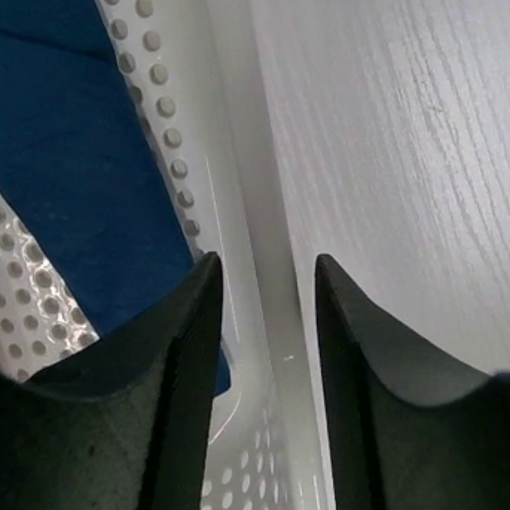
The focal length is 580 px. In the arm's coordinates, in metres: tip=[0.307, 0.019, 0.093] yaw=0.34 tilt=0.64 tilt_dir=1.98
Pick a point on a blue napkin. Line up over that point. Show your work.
Blue napkin: pixel (27, 85)
Spot straight below the gripper: (279, 199)
Offset right in the image ≈ -0.087 m
Offset up in the image ≈ 0.043 m
Image right, in the arm's axes = (cos(yaw), sin(yaw)) = (cos(0.34), sin(0.34)) = (0.943, 0.333)
Image up, in the arm's axes = (-sin(yaw), cos(yaw)) = (-0.333, 0.943)
Move = offset right * image right + offset up * image up = -0.087 * (0.943, 0.333) + 0.043 * (-0.333, 0.943) = (-0.096, 0.012) m
New position = tip + move = (0.307, 0.019) + (-0.096, 0.012) = (0.211, 0.031) m
Distance to move = sqrt((-0.096)^2 + 0.012^2) = 0.097 m
Lined up already (within 0.02 m)? 0.097 >= 0.02, so no
